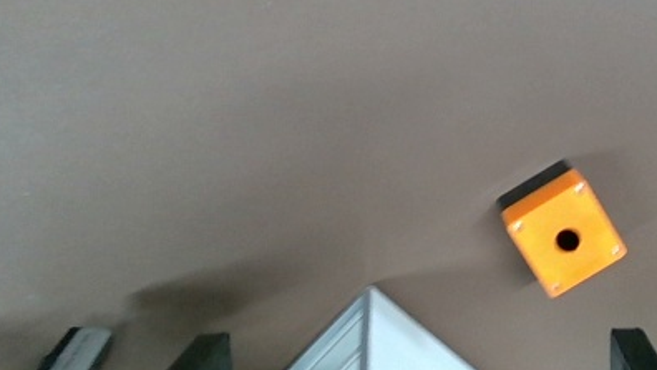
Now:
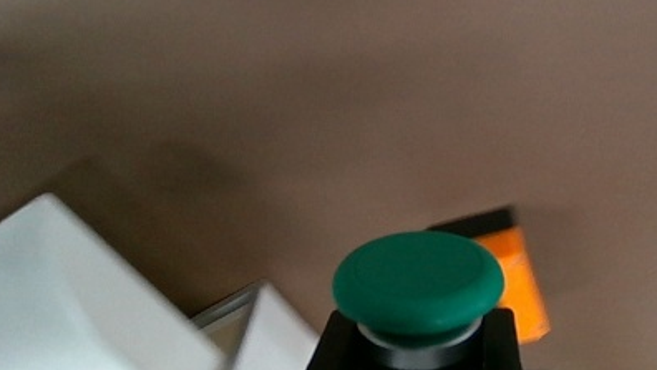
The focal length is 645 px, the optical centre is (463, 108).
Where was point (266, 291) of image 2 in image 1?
[375, 293]
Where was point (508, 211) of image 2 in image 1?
[564, 163]
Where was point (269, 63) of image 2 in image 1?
[341, 85]
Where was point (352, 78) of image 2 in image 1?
[409, 80]
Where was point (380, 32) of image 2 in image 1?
[422, 35]
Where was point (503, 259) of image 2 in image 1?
[572, 189]
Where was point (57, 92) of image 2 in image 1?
[177, 155]
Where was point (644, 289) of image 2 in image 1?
out of view
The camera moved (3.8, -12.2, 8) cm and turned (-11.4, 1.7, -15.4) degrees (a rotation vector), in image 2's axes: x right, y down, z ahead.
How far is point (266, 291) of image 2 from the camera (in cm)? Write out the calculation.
Same point in image 1: (375, 293)
Lens distortion: small
Without the rotation = (375, 293) rotated by (11.4, -1.7, 15.4) degrees = (331, 131)
Disparity in y = 131 − 291 = -160 px
Pixels from centre = 131 − 108 = 23 px
Depth = (focal length × move down − pixels from centre × move ahead) ÷ disparity = (645 × (-12.2) − 23 × 8) ÷ (-160) = (-7869 − 184) ÷ (-160) = -8053 ÷ (-160) = 50.3 cm
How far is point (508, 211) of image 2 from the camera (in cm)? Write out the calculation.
Same point in image 1: (564, 163)
Lens distortion: small
Without the rotation = (564, 163) rotated by (11.4, -1.7, 15.4) degrees = (544, 58)
Disparity in y = 58 − 211 = -153 px
Pixels from centre = 58 − 108 = -50 px
Depth = (focal length × move down − pixels from centre × move ahead) ÷ disparity = (645 × (-12.2) − (-50) × 8) ÷ (-153) = (-7869 − (-400)) ÷ (-153) = -7469 ÷ (-153) = 48.8 cm
